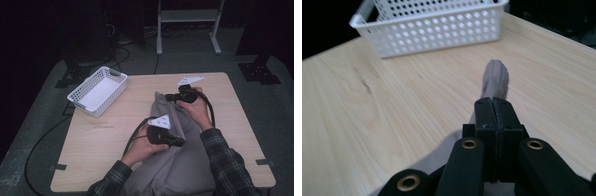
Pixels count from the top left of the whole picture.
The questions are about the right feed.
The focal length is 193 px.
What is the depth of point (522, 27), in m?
0.397
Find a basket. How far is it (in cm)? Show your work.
Location: (431, 19)
Edge pixels: (349, 25), (500, 25)
Apparent size = 500 - 349 = 151 px
Real size ≈ 25.2 cm
Depth = focal length · real size / apparent size = 193 · 25.2 / 151 = 32.2 cm
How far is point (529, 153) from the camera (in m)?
0.067
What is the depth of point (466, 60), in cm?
34.2
